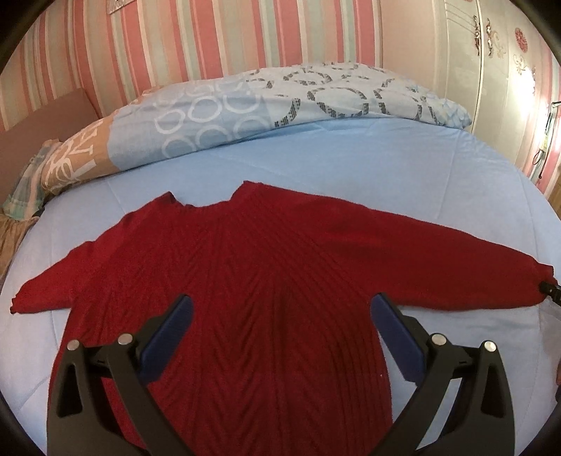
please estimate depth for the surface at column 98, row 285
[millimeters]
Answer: It's roughly 222 mm from the lens.
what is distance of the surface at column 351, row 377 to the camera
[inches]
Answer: Estimated at 5.4 in.
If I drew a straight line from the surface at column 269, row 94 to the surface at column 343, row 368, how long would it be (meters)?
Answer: About 0.571 m apart.
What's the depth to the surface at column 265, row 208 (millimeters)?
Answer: Roughly 296 mm.
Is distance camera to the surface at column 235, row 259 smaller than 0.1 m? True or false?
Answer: false
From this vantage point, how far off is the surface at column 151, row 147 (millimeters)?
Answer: Maybe 479 mm.
